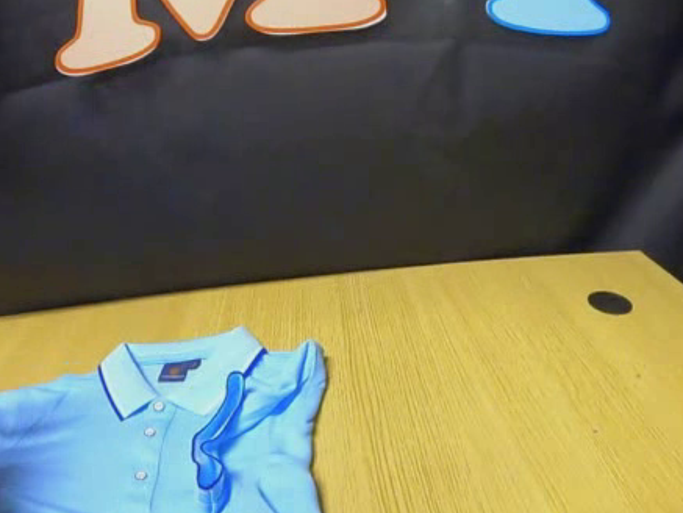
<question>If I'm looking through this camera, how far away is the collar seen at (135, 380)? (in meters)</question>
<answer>Estimated at 0.446 meters.</answer>
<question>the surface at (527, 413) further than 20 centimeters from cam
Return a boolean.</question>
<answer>True</answer>
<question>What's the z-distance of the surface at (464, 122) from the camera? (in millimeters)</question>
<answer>It's 559 millimeters away.</answer>
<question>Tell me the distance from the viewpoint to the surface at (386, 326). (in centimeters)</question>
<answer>That's 51.2 centimeters.</answer>
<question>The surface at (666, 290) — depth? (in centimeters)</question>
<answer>54.3 centimeters from the camera.</answer>
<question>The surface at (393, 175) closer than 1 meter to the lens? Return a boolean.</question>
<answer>True</answer>
